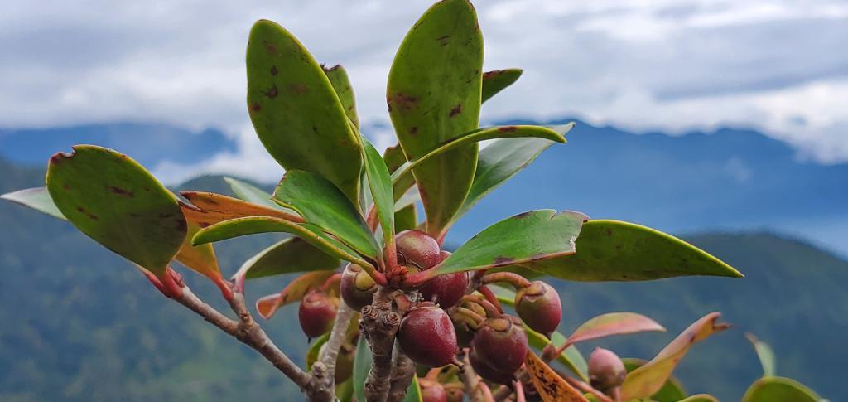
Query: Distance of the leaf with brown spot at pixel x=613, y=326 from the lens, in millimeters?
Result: 331 mm or so.
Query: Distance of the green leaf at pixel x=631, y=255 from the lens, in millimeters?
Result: 250 mm or so.
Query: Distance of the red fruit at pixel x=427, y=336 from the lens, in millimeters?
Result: 231 mm or so.
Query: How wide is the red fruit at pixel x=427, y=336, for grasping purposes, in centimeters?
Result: It measures about 1.4 cm.
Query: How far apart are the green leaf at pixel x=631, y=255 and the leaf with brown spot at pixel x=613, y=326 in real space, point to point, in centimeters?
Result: About 8.5 cm.
